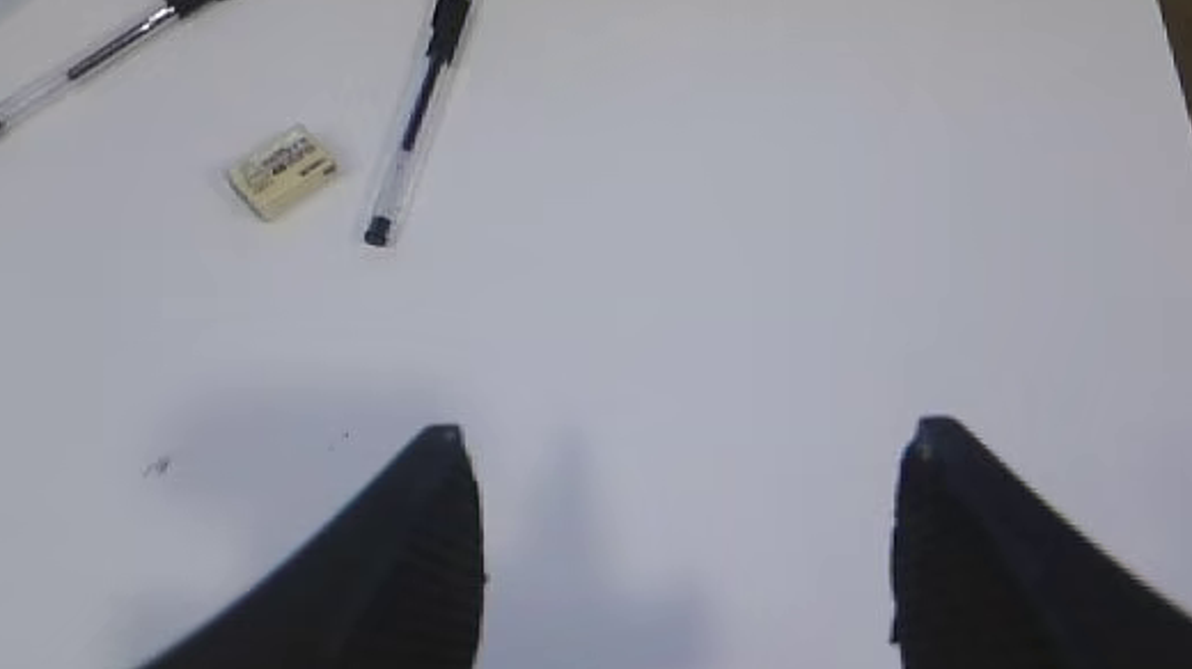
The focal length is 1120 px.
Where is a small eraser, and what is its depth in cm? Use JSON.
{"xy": [289, 168], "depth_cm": 40.5}
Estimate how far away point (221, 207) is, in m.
0.41
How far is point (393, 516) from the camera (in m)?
0.09
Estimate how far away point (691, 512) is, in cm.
37.7
